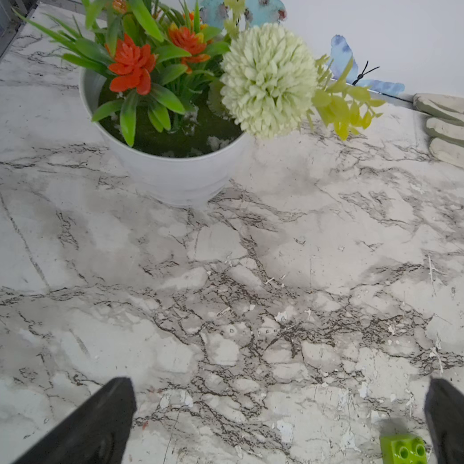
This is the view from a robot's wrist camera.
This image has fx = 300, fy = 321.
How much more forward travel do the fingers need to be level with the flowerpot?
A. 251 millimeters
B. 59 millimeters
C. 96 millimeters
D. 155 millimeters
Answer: D
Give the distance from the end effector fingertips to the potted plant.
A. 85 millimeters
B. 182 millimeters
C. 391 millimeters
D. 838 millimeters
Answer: B
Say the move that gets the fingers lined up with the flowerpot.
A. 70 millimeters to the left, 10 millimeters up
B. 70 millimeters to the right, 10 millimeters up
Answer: A
